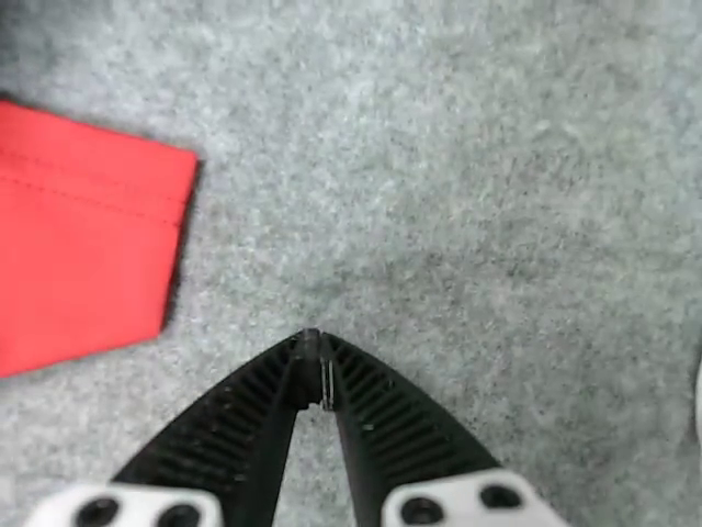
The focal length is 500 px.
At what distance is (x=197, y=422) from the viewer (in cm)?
9.4

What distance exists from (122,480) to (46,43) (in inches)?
4.00

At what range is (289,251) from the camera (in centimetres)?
12.6

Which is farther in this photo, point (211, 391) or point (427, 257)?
point (427, 257)

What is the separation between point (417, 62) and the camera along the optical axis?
125 millimetres

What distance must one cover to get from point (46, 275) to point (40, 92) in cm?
4.4

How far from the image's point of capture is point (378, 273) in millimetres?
128

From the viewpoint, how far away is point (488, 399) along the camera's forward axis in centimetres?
13.3

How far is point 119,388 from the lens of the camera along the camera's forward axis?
0.126 metres

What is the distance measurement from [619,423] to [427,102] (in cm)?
10.0

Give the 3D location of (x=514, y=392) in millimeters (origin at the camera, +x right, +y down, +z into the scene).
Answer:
(47, 36, 133)

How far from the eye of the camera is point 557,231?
13.0cm

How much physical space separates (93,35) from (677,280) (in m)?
0.161

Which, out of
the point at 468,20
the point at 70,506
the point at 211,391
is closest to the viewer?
the point at 70,506

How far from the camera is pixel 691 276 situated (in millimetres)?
134

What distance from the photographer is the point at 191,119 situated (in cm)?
12.2

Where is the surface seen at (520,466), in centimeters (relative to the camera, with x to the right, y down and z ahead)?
(4.9, 5.6, 13.5)

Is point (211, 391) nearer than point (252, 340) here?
Yes

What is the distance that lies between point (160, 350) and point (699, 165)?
0.486ft

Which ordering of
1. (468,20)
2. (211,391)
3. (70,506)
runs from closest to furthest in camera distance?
(70,506) → (211,391) → (468,20)

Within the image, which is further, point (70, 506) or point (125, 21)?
point (125, 21)

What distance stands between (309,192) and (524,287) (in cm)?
6.1

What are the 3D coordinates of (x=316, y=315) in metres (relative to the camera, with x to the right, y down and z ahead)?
(-0.006, 0.015, 0.128)
